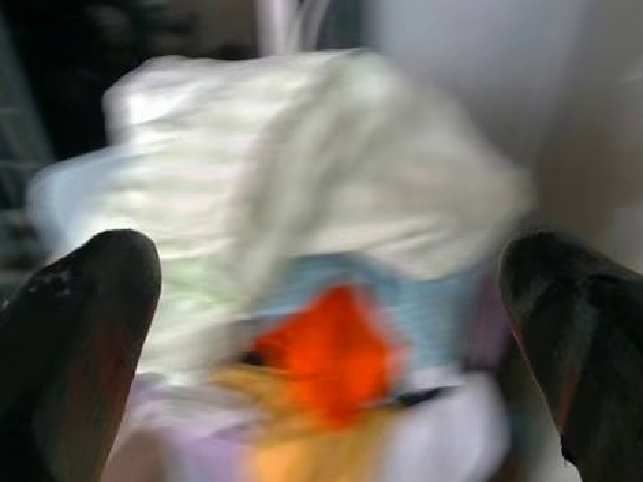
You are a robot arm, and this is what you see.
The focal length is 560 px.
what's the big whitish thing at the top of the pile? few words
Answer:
A crumpled piece of fabric
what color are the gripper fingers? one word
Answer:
Black
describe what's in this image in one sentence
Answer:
A motion-blurred wrist-camera view of a pile of fabric items in white, blue, orange, yellow and purple, with two dark gripper fingers at the left and right edges.
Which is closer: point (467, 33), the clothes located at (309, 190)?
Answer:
The clothes located at (309, 190)
